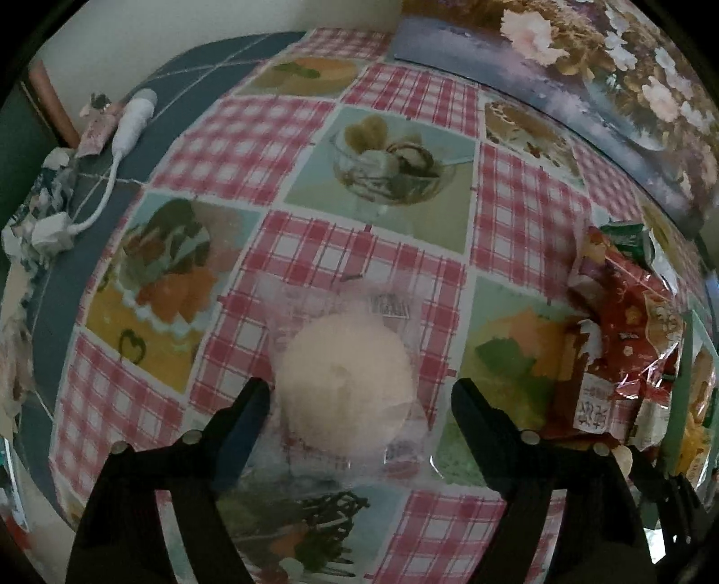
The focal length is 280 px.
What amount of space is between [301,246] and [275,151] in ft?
0.28

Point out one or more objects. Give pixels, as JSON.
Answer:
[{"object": "clear wrapper", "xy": [346, 387]}]

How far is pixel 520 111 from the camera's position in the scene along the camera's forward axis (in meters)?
0.21

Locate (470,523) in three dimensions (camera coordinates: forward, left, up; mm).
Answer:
(104, -60, -115)

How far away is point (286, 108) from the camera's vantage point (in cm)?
18.5

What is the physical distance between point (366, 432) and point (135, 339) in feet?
0.47

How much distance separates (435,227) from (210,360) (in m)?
0.14

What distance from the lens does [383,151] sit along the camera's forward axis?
0.557ft

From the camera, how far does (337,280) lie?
141 mm

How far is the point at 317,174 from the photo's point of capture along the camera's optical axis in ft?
0.53

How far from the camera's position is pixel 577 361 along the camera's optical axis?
0.376 ft

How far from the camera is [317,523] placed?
0.10 metres

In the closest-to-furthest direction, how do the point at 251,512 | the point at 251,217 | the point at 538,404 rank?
1. the point at 251,512
2. the point at 538,404
3. the point at 251,217

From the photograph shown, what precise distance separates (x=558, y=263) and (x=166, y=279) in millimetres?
256

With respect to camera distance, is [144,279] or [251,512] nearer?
[251,512]

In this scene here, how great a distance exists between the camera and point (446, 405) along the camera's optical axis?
0.408ft

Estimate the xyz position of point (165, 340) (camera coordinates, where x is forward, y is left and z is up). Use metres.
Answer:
(0.127, 0.108, -0.018)

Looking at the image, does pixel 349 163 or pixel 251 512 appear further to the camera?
pixel 349 163
